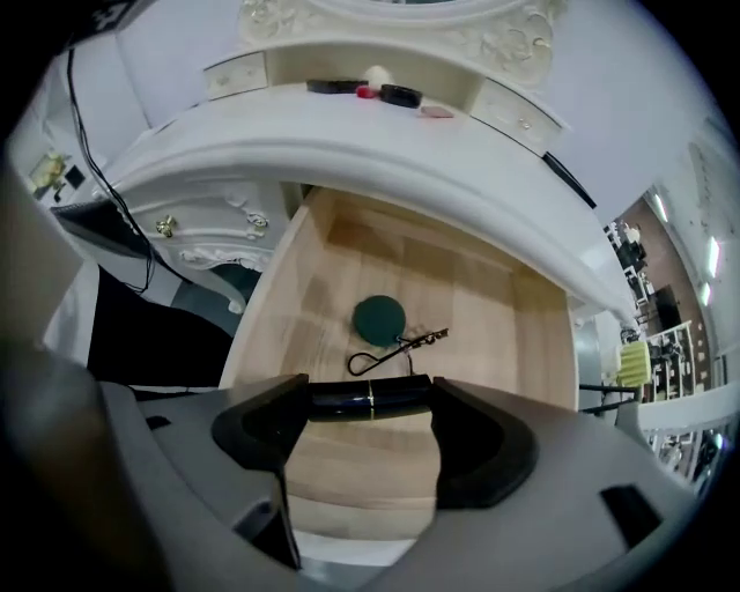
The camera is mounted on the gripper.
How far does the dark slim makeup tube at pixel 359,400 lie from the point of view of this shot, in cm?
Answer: 7.7 cm
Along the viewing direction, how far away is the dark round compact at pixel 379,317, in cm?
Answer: 18.7 cm
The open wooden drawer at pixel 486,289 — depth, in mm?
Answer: 222 mm
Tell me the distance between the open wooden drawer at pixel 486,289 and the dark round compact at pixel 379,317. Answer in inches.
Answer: 6.3 in
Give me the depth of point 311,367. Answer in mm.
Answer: 164 mm
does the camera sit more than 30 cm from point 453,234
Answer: No
